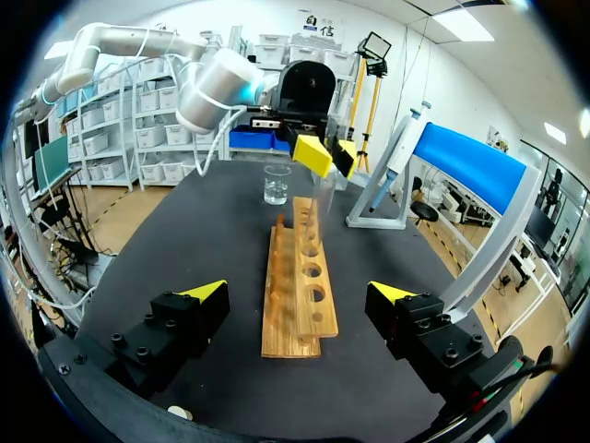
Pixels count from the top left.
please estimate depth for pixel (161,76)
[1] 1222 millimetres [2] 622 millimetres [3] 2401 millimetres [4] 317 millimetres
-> [1] 1222 millimetres
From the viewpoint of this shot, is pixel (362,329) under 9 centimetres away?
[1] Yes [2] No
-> [2] No
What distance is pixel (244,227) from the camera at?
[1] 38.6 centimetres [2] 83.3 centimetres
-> [1] 38.6 centimetres
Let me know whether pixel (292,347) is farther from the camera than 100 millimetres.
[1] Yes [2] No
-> [1] Yes
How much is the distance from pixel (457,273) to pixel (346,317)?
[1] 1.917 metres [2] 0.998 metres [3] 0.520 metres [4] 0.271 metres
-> [1] 1.917 metres
